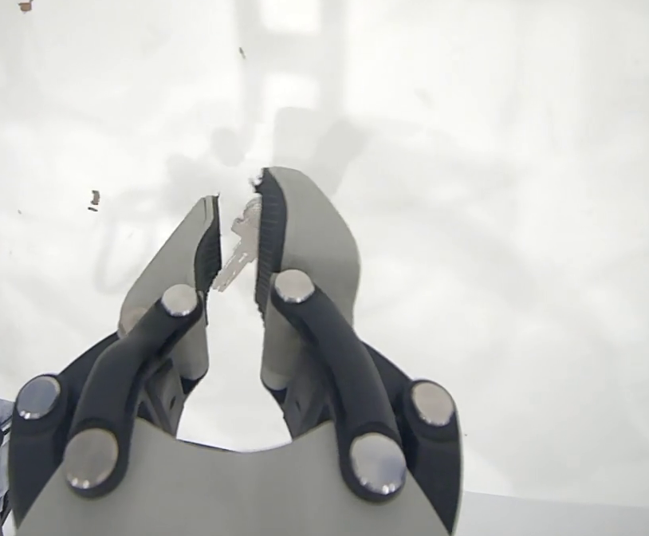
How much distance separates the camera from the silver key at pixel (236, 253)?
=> 17.0 cm
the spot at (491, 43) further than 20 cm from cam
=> No
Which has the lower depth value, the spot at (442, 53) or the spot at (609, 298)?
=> The spot at (442, 53)
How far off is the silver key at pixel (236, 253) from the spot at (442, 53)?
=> 11.3 cm
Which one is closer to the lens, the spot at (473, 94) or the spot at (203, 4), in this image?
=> The spot at (203, 4)
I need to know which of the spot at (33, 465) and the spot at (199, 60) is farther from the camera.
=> The spot at (199, 60)
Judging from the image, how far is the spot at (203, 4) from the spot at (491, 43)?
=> 9.1 cm
